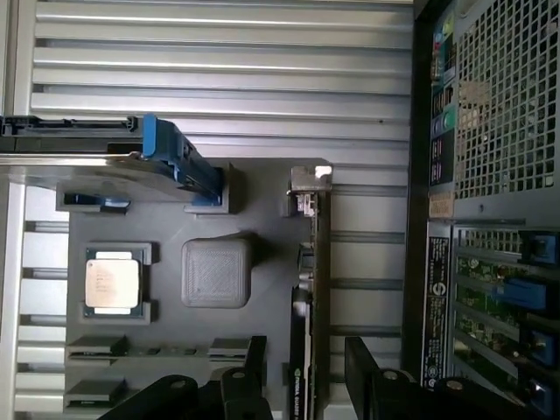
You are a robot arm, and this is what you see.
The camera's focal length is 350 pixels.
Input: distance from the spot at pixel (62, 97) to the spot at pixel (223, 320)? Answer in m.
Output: 0.235 m
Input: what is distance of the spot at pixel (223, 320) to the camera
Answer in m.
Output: 0.278 m
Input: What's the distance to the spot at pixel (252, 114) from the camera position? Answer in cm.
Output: 29.0 cm
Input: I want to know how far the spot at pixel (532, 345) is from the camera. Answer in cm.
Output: 15.3 cm
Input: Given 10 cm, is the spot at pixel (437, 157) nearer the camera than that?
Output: no
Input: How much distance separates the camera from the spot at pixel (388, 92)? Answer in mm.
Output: 288 mm
